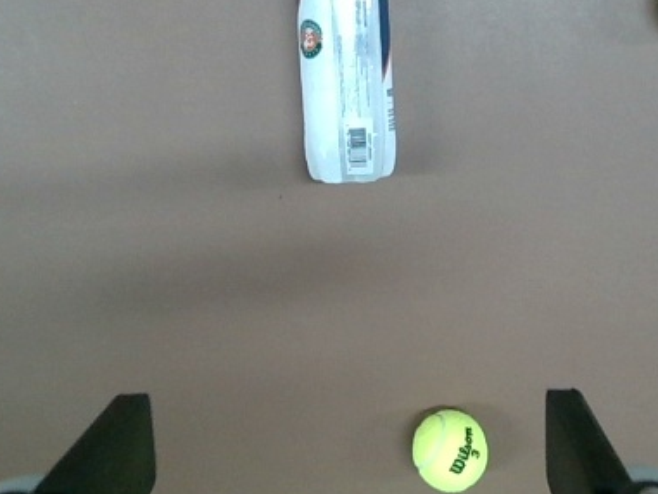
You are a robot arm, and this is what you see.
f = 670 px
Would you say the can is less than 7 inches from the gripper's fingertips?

No.

